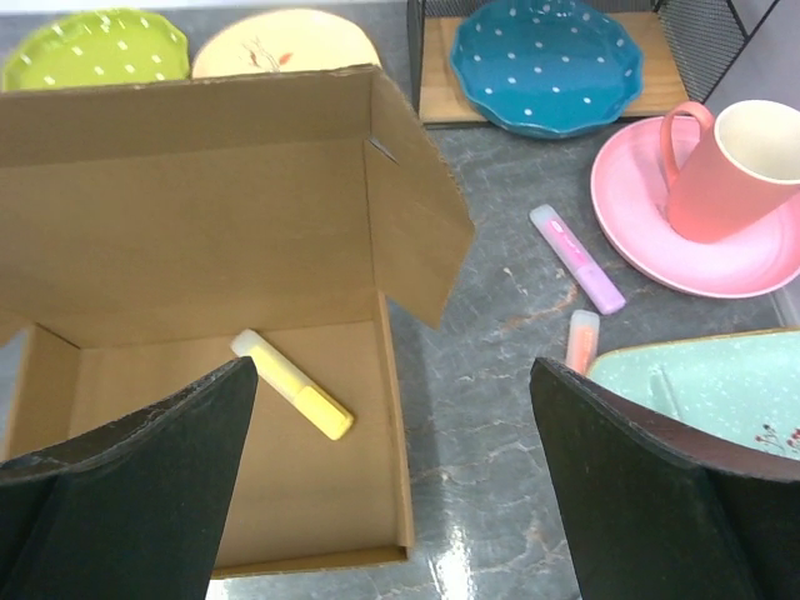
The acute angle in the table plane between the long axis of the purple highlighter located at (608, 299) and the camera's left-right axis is 63 deg.
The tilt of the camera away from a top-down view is 24 deg.
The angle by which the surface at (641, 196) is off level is 3 deg.
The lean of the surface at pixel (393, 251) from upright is 1 deg.
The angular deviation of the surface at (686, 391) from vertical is 86 deg.
